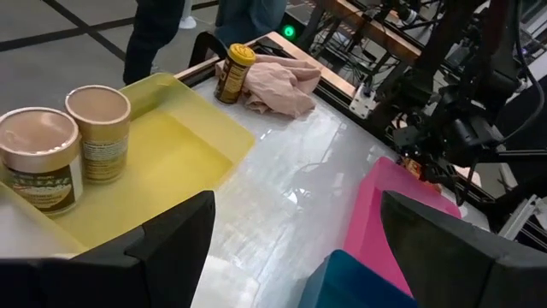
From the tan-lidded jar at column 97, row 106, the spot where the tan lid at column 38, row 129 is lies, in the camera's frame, 26 mm to the left, 28 mm down and 43 mm back.
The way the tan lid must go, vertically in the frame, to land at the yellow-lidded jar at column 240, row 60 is up.
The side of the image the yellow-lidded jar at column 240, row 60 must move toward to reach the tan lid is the left.
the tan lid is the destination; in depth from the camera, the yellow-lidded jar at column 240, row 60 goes closer
